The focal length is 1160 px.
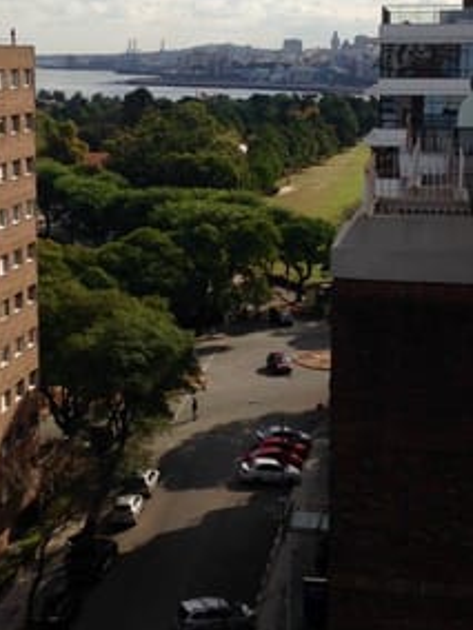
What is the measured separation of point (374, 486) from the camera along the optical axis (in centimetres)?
1746

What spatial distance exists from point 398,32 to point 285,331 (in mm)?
31413

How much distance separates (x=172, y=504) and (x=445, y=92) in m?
17.4

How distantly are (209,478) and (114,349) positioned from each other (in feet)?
24.5

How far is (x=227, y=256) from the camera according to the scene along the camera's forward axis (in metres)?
63.3

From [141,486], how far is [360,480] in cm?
2572

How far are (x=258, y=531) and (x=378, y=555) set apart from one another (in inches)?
891

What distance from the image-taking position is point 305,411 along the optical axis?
51394 millimetres

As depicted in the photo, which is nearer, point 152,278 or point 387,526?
point 387,526

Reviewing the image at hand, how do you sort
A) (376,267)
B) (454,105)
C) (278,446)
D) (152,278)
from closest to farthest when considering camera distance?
(376,267) < (454,105) < (278,446) < (152,278)

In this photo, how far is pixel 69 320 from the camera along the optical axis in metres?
42.6

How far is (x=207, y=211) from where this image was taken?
65.3m

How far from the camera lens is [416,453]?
17.3 meters

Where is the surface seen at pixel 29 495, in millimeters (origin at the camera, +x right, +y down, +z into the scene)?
(-6729, 5854, 38266)

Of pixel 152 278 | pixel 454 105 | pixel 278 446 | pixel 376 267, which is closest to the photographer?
pixel 376 267

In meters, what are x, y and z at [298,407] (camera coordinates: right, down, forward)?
(2.73, 4.03, 52.06)

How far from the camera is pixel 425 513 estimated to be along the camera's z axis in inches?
684

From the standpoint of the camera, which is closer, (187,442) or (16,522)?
(16,522)

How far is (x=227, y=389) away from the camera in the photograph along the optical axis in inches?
2179

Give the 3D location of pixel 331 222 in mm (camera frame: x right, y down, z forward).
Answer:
(6245, -6058, 76096)

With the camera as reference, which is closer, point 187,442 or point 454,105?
point 454,105

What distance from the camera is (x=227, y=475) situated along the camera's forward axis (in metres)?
44.5

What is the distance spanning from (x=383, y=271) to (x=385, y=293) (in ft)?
1.09
